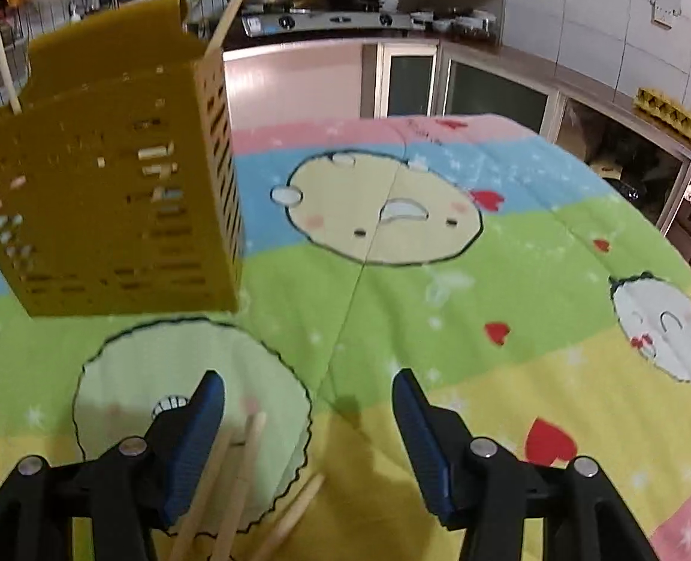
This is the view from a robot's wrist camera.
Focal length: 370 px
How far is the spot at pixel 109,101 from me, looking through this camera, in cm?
11.0

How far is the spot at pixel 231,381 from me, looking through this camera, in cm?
16.1

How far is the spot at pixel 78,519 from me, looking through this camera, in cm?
10.0

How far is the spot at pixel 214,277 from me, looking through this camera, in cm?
17.9

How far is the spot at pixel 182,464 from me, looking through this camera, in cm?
7.4

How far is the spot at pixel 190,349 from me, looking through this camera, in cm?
17.0

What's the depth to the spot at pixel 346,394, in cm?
15.9

